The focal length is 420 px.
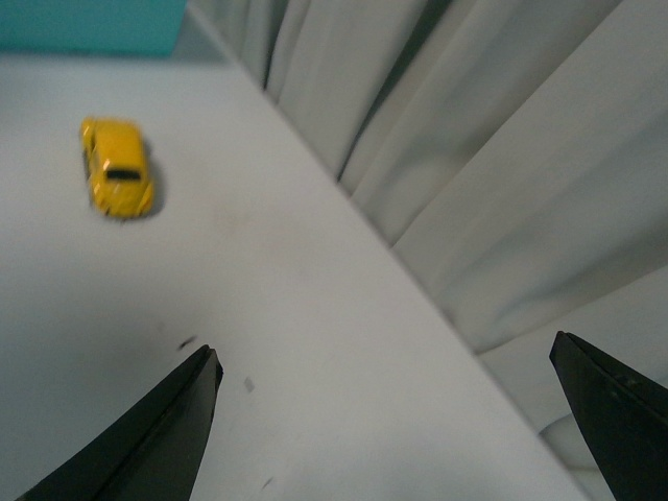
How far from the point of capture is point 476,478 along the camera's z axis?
34.6cm

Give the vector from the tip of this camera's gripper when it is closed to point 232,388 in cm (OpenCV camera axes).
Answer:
(-8.2, 7.4, 20.1)

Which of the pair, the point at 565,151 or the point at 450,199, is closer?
the point at 565,151

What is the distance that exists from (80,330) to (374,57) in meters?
0.341

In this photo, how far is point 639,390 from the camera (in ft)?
0.248

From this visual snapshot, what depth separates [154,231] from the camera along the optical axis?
35.4 centimetres

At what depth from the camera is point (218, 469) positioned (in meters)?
0.266

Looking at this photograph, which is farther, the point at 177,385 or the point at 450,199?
the point at 450,199

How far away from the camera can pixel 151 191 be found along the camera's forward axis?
13.81 inches

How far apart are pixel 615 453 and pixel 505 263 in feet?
0.960

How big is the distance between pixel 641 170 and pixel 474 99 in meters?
0.138

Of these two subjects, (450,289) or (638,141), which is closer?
(638,141)

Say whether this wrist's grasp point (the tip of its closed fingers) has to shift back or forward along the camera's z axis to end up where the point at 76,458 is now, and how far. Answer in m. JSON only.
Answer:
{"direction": "back", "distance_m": 0.035}

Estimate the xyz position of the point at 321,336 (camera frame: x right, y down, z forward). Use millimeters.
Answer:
(-11, 71, 365)

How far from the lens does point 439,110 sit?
366 millimetres

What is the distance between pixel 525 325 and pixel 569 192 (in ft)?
0.430

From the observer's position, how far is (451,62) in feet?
1.103

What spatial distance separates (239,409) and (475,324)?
0.243 meters

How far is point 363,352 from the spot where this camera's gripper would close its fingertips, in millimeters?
282

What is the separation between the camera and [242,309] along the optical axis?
346 mm

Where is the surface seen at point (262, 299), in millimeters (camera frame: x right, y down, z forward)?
(-62, 38, 361)

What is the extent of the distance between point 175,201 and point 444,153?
253mm

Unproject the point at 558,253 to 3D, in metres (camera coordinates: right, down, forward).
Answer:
(0.173, -0.002, 0.318)

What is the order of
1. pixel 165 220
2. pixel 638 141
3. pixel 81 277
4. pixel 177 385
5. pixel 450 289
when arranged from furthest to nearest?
1. pixel 450 289
2. pixel 165 220
3. pixel 81 277
4. pixel 638 141
5. pixel 177 385

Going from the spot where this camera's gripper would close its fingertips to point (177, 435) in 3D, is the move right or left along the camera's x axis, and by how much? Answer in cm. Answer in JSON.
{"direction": "left", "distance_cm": 3.8}

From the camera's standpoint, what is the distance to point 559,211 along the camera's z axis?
304 millimetres

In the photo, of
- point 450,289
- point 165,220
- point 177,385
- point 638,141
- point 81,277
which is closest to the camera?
point 177,385
